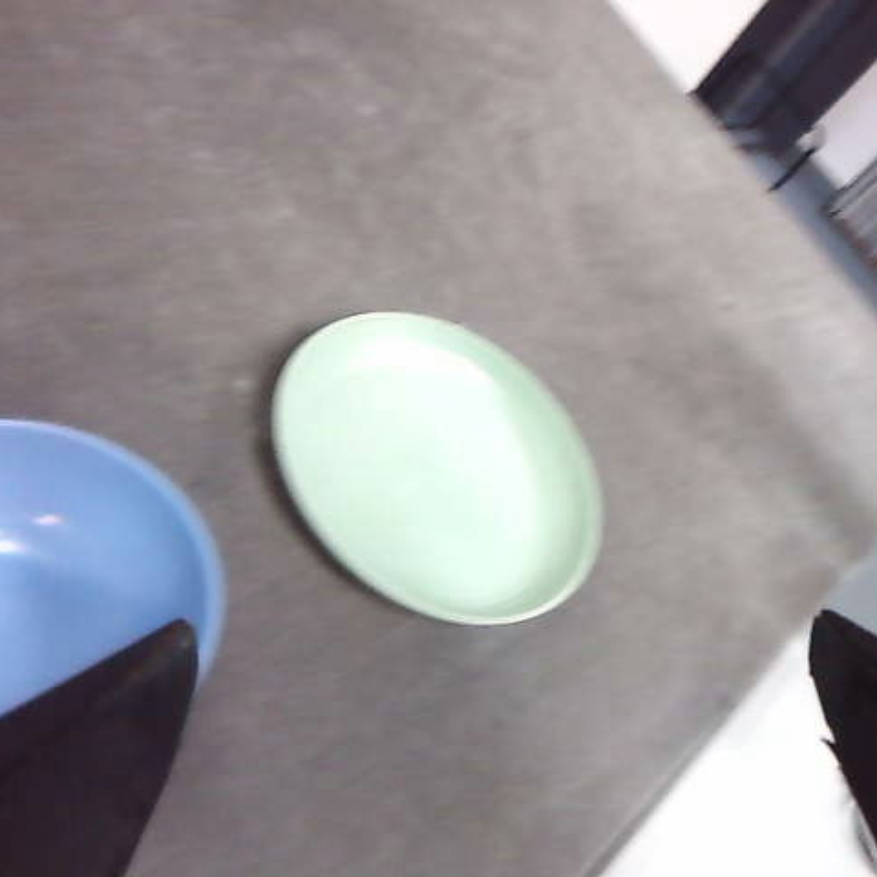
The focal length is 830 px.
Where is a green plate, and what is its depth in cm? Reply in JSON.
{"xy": [433, 464], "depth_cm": 48.3}
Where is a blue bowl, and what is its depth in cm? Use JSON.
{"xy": [57, 549], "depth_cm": 35.0}
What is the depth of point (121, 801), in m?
0.103
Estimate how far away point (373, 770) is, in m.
0.369
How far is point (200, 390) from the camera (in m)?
0.431
